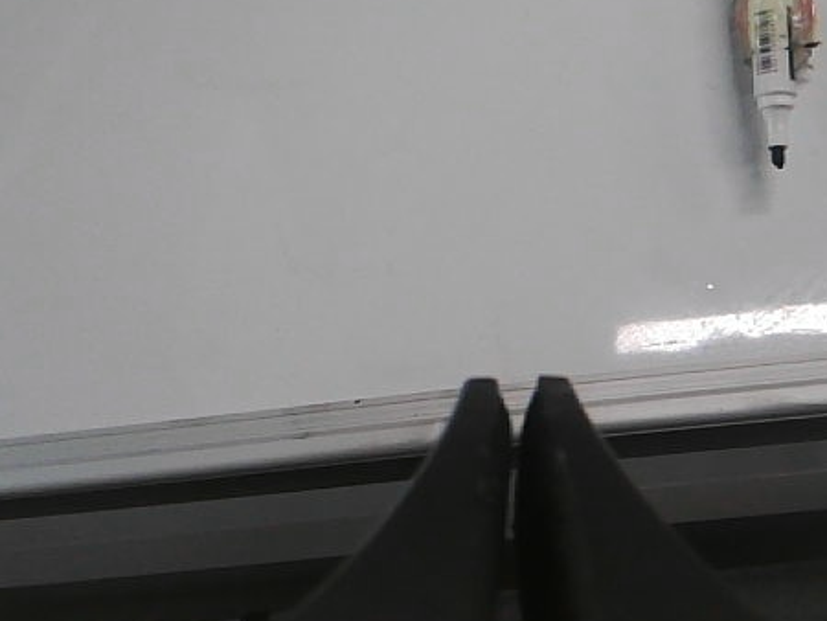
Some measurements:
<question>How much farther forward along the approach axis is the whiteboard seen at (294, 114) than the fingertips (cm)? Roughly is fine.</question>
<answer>25 cm</answer>
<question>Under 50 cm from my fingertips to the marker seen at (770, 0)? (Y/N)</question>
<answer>Y</answer>
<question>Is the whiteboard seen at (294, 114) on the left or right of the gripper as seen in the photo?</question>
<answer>Left</answer>
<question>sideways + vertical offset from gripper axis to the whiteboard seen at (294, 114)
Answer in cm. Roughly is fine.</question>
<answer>Left 8 cm; down 3 cm</answer>
